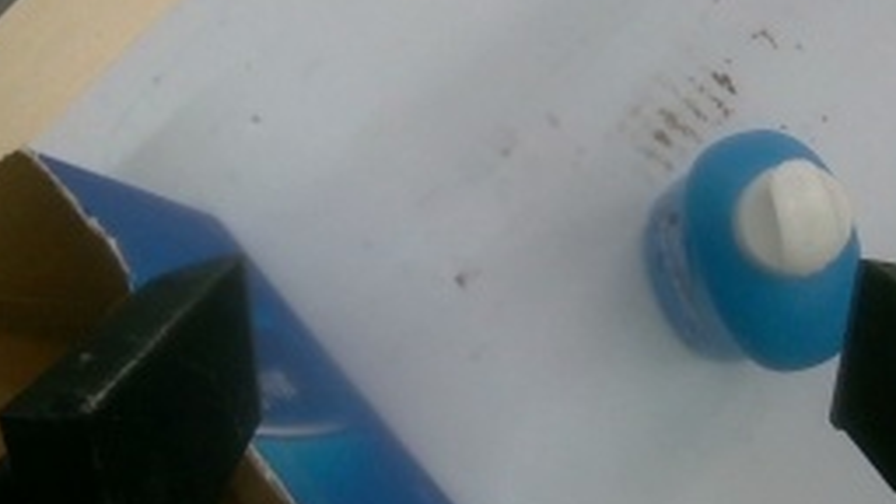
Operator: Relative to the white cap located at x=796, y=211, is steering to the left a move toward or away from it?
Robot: Away from
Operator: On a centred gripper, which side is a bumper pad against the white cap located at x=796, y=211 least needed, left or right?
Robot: Left
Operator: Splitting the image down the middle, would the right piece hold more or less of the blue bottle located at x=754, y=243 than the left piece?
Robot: More
